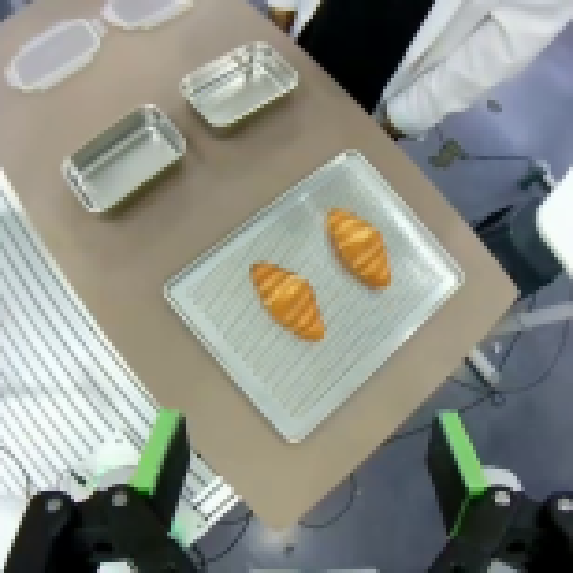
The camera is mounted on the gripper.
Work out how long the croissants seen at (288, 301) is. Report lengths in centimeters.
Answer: 14.0
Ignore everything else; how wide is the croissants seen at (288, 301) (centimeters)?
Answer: 7.2
